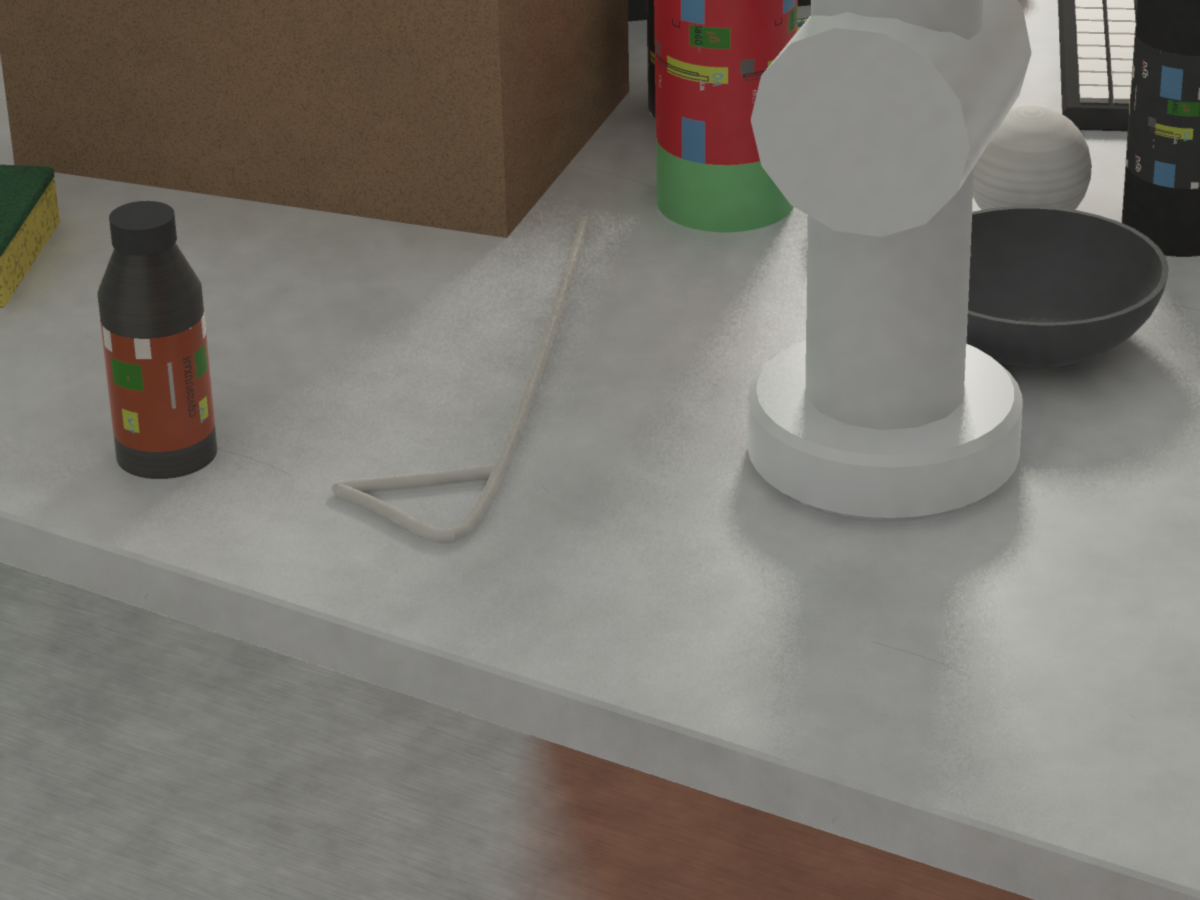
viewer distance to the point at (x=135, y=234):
1.44 meters
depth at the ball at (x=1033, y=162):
1.66 meters
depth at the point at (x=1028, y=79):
1.87 meters
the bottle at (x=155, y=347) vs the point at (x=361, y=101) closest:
The bottle at (x=155, y=347)
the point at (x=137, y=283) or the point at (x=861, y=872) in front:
The point at (x=137, y=283)
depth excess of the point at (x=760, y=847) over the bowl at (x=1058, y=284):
0.98 meters
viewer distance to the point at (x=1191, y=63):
1.61 meters
